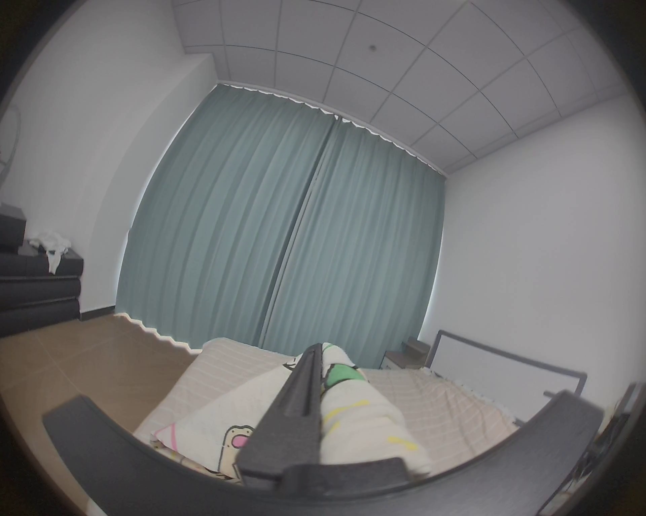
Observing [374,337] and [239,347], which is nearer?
[239,347]

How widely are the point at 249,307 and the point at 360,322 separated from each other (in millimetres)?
1061

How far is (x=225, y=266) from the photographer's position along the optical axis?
1.407 metres

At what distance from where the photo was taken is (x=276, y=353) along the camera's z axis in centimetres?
113.8

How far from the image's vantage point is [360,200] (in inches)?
67.58

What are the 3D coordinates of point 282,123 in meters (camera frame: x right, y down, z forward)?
(-0.425, -1.451, 1.559)

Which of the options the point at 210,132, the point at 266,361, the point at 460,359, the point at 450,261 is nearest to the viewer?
the point at 266,361

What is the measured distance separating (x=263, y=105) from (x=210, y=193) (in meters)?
1.204

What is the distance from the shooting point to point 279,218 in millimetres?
1513

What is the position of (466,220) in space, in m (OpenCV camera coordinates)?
(1.646, -0.429, 1.603)

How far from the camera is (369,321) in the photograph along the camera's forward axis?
167.8 centimetres

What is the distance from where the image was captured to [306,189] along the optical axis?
1.592 m

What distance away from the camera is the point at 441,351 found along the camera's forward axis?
1.415 m

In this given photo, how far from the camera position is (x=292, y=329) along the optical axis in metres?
1.503

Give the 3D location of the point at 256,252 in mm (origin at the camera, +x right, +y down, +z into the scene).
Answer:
(-566, -45, 1461)

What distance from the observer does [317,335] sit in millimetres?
1550

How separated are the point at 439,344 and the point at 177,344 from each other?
258.5 centimetres

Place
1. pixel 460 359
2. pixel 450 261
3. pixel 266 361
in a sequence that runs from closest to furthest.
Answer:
pixel 266 361 → pixel 460 359 → pixel 450 261

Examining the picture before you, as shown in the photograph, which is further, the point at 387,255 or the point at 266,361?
the point at 387,255

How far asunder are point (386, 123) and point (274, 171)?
1412 mm

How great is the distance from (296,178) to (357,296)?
4.219 ft

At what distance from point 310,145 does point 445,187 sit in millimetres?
1916

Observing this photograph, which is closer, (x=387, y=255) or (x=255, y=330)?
(x=255, y=330)
